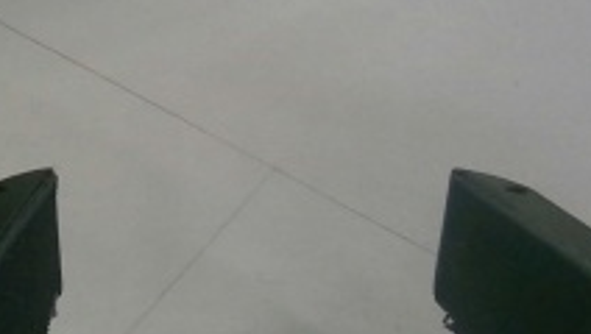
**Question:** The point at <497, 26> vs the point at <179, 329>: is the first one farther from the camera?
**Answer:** Yes

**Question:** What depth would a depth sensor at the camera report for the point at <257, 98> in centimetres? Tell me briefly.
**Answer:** That's 19.4 centimeters.

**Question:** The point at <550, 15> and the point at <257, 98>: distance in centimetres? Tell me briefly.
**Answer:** It's about 9.7 centimeters.

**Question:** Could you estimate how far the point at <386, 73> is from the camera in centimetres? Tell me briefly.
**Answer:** It's 19.8 centimeters away.

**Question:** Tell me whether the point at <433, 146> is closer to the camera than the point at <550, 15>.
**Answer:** Yes

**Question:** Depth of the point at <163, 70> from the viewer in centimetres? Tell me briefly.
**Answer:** Around 20.5 centimeters.

